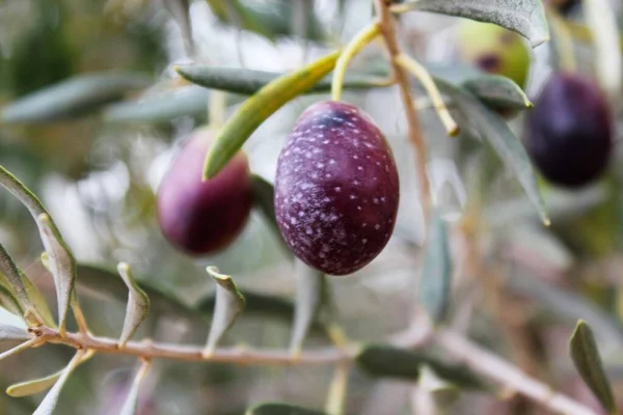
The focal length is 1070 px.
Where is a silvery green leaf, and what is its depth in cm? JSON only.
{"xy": [498, 141], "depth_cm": 14.2}
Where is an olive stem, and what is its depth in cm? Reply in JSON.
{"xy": [430, 91], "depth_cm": 13.5}
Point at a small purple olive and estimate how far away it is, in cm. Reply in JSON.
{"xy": [335, 188], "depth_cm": 12.1}
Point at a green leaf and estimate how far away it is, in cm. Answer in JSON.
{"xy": [263, 79], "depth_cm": 14.1}
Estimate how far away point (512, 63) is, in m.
0.21
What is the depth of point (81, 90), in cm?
20.2
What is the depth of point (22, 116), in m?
0.20
